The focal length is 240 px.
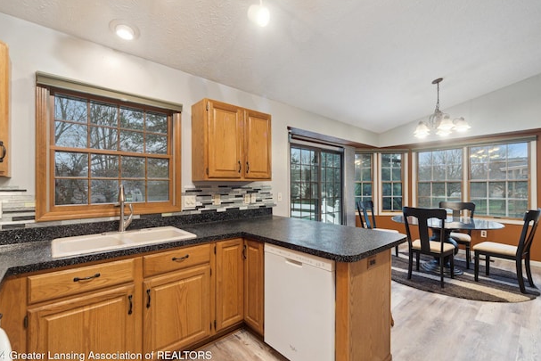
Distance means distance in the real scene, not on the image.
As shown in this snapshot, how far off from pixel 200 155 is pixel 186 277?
42.4 inches

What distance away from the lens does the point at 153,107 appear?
2211 millimetres

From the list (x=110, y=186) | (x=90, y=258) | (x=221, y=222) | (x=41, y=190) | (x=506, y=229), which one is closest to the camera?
(x=90, y=258)

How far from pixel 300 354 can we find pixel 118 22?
102 inches

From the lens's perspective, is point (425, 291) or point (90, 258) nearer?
point (90, 258)

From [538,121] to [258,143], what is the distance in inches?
163

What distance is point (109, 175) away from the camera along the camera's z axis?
204 centimetres

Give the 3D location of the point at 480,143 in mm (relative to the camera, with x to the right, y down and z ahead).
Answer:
(3702, -643, 4350)

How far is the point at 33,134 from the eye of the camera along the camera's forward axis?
5.45ft

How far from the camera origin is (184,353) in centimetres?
176

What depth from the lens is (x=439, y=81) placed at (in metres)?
3.34

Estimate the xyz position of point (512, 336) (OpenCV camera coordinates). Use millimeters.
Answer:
(2011, 1297, 2042)

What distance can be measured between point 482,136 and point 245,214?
428 cm

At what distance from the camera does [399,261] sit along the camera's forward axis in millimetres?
3919

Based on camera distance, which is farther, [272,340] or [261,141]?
[261,141]

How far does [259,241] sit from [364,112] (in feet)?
10.2

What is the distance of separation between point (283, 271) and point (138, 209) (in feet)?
4.54

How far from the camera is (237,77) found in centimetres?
255

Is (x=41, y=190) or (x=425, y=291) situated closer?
(x=41, y=190)

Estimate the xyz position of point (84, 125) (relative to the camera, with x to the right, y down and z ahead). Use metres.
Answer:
(-1.50, -0.44, 1.93)

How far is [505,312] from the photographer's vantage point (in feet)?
7.93

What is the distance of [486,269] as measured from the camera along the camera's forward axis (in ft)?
11.0

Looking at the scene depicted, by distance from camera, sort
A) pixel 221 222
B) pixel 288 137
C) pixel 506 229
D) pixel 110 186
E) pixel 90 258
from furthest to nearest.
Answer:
pixel 506 229, pixel 288 137, pixel 221 222, pixel 110 186, pixel 90 258
